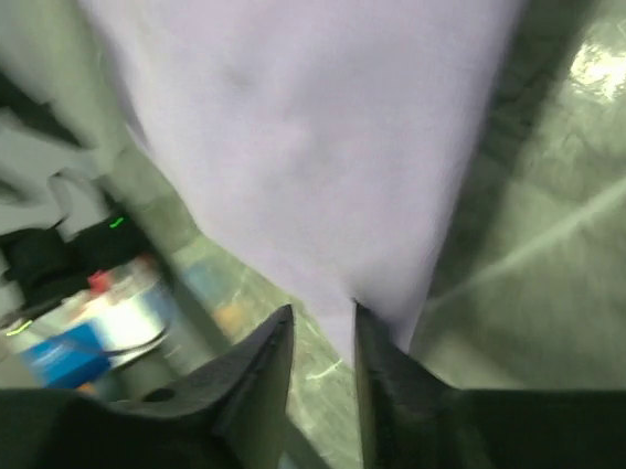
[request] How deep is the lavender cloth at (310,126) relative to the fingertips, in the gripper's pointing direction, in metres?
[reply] around 0.039 metres
